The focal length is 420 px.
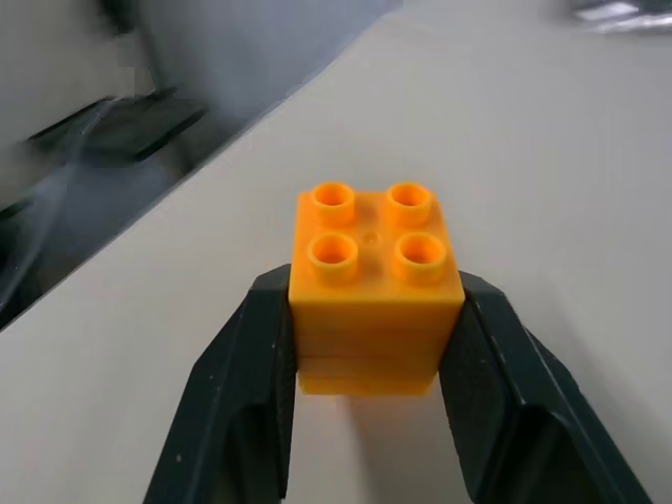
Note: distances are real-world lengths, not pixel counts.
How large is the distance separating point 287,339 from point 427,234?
3.3 centimetres

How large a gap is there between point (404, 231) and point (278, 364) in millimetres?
37

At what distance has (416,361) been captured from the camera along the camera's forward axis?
8.7 centimetres

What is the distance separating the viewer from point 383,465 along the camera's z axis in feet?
0.294

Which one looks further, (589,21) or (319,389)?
(589,21)

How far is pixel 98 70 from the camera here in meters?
0.833

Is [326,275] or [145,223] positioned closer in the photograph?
[326,275]

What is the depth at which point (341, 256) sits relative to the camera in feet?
0.263

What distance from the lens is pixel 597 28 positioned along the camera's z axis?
340 millimetres

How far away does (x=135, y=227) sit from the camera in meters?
0.170

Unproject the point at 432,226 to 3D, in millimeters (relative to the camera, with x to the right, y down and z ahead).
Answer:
(20, -5, 85)

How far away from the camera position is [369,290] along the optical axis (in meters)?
0.075

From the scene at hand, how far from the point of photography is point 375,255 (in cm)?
8.0

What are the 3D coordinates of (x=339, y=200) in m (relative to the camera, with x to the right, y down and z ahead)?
(0.001, -0.011, 0.090)

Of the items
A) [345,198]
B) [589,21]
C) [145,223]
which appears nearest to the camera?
[345,198]

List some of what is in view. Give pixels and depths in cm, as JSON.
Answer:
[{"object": "orange-yellow brick", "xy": [373, 282], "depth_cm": 7.6}]

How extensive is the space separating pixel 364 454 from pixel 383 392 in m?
0.014
